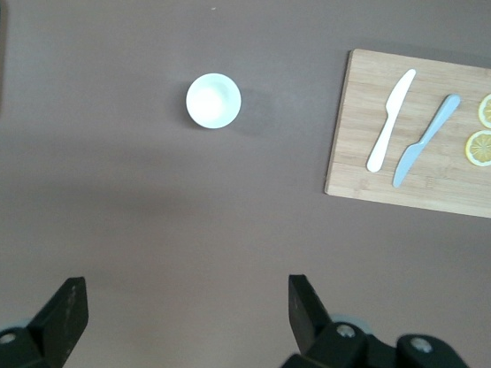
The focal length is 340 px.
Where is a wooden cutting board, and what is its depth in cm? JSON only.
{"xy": [442, 181], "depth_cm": 56.2}
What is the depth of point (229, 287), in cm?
59.6
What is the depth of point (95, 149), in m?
0.568
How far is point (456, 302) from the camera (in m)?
0.598
